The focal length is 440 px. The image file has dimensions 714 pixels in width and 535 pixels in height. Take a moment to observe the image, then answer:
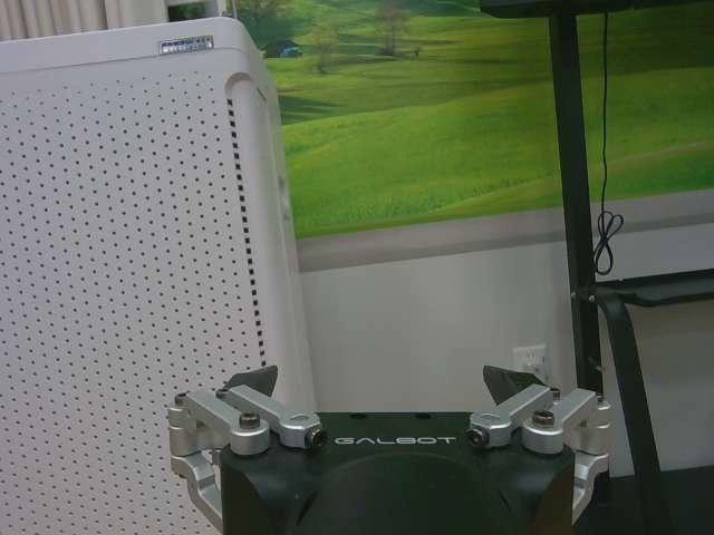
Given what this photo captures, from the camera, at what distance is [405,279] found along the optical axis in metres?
1.112

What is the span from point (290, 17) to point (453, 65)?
1.362ft

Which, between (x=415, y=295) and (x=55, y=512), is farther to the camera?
(x=415, y=295)

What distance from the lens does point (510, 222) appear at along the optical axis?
43.16 inches

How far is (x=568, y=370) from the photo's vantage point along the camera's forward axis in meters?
1.124

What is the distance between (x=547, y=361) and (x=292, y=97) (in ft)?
3.035

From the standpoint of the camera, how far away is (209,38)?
1.835 ft

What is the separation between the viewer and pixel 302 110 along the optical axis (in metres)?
1.083

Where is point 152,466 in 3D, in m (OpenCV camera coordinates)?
(-0.283, 0.267, 0.601)

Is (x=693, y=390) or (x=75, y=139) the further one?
(x=693, y=390)

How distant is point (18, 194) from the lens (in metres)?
0.574

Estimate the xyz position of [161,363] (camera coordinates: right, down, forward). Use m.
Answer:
(-0.265, 0.122, 0.591)

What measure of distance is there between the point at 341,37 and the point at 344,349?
77.6 cm

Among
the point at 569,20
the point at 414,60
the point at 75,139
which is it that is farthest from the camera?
the point at 414,60

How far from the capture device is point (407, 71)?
107.2 centimetres

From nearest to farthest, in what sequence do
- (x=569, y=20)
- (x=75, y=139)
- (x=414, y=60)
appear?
(x=75, y=139) → (x=569, y=20) → (x=414, y=60)

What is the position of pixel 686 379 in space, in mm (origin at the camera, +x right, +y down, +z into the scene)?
(851, 274, 1122)

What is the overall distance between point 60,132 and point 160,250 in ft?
0.652

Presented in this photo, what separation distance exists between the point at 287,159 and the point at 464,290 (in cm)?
55.1

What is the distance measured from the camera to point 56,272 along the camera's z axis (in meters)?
0.581

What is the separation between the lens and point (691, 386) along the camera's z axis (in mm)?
1123

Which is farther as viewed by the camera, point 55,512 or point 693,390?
point 693,390

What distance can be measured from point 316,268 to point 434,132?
0.448 metres
